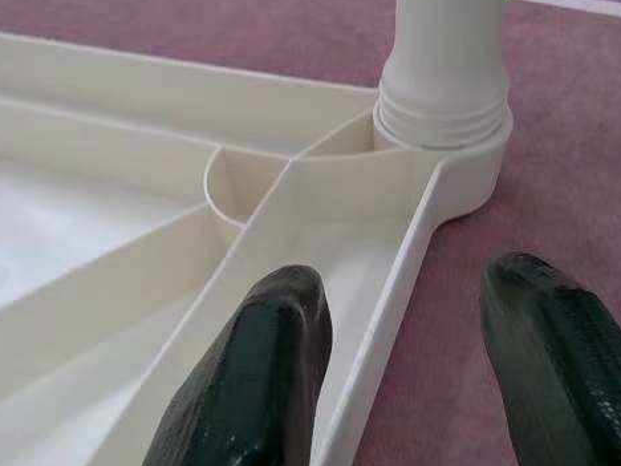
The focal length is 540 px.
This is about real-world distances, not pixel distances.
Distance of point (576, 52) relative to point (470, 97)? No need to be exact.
about 0.22 metres
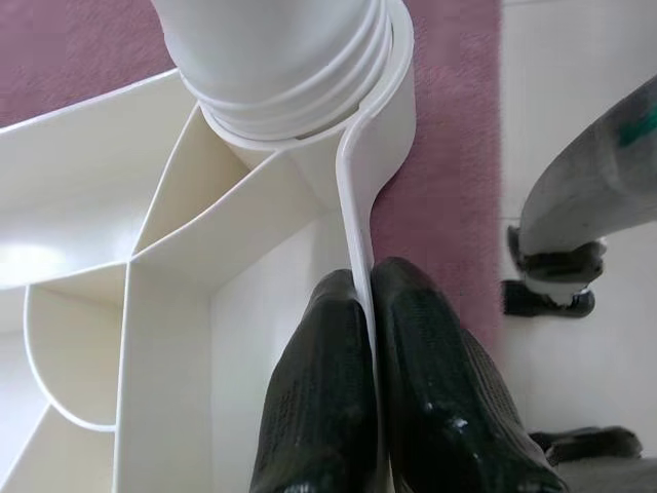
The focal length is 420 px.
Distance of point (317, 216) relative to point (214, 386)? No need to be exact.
about 0.07 metres
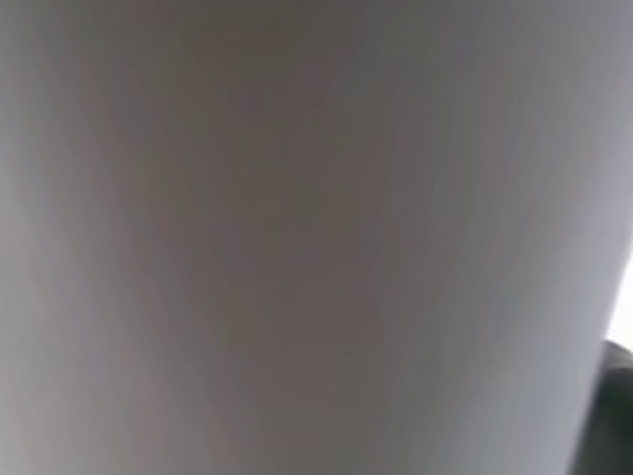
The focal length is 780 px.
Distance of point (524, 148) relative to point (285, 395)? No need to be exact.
about 0.02 metres
